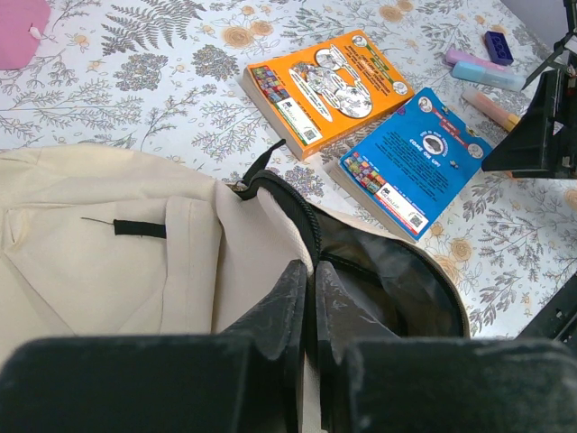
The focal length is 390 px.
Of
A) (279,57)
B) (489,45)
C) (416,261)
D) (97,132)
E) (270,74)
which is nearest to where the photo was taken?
(416,261)

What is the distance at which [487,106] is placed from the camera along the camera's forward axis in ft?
1.812

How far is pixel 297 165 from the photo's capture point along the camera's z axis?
0.468m

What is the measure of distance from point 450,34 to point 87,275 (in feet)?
2.077

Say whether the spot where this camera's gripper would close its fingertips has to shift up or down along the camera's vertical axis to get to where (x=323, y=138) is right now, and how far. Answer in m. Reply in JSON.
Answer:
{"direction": "up", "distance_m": 0.114}

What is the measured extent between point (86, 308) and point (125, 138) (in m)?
0.212

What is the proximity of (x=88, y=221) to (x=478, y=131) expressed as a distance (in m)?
0.504

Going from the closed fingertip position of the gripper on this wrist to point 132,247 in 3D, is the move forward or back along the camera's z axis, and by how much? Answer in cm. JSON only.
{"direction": "forward", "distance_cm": 17.4}

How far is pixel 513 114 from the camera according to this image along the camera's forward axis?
546 millimetres

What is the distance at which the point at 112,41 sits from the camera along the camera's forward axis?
19.76 inches

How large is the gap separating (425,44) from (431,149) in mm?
224

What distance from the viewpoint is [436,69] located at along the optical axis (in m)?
0.584

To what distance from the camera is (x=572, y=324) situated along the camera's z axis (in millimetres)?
443

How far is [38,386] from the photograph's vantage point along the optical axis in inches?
1.31

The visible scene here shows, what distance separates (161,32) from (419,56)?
1.232 feet

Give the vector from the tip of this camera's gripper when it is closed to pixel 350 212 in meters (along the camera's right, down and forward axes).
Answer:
(0.064, -0.025, 0.305)

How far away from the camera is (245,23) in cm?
55.4

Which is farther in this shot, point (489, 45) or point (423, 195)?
point (489, 45)

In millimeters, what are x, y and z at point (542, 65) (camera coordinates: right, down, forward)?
(409, -244, 592)

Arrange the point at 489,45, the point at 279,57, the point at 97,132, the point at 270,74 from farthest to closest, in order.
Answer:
1. the point at 489,45
2. the point at 279,57
3. the point at 270,74
4. the point at 97,132

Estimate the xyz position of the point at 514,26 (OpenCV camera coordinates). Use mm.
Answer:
(407, -342, 666)

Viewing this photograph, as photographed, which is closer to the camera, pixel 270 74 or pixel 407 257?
pixel 407 257

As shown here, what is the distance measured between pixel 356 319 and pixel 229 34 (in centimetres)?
53.8

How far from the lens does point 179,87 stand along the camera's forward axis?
0.488 meters

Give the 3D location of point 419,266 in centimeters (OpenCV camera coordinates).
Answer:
(10.5, 4.0, 30.3)

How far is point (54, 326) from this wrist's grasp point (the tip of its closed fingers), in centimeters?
24.7

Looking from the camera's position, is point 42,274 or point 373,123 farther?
point 373,123
